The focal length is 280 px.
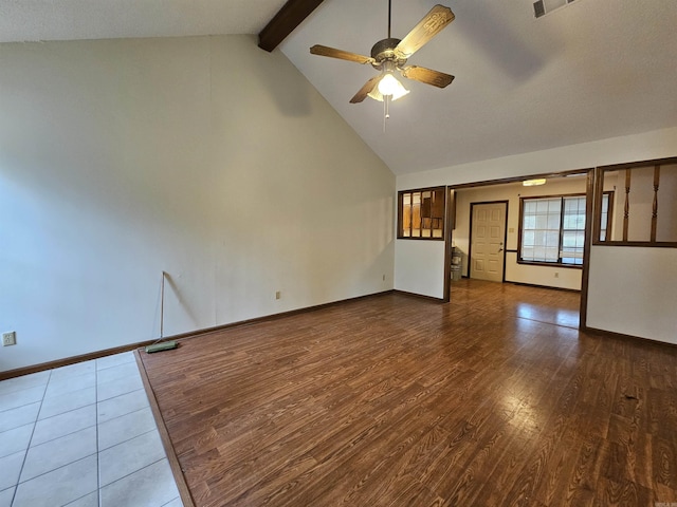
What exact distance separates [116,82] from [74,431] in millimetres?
3187

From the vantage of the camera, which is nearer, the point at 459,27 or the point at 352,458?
the point at 352,458

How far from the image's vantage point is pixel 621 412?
206 centimetres

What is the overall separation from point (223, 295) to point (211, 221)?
989 mm

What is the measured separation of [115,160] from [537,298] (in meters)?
7.09

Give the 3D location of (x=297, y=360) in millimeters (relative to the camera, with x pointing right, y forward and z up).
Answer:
(-422, 2898, -1113)

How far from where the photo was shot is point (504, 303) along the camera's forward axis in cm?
515

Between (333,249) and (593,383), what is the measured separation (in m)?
3.58

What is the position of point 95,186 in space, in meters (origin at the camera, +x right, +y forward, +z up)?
(-2.48, 2.85, 0.68)

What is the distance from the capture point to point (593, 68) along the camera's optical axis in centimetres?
274

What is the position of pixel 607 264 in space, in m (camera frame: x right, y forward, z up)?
(3.42, 3.55, -0.14)

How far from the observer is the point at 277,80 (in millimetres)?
4020

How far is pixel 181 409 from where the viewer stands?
2.12 metres

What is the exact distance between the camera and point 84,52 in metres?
2.72

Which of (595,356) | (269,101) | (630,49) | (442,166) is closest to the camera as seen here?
(630,49)

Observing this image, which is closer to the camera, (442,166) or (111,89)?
(111,89)

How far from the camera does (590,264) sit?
12.0ft

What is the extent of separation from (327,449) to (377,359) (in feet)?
4.17

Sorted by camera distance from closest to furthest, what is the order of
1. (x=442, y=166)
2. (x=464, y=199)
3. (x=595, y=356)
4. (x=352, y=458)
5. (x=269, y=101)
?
(x=352, y=458), (x=595, y=356), (x=269, y=101), (x=442, y=166), (x=464, y=199)

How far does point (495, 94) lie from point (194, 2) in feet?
11.1

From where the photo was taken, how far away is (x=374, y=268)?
18.5 ft

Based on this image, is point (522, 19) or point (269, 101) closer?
point (522, 19)

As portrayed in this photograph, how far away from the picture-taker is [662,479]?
150 centimetres
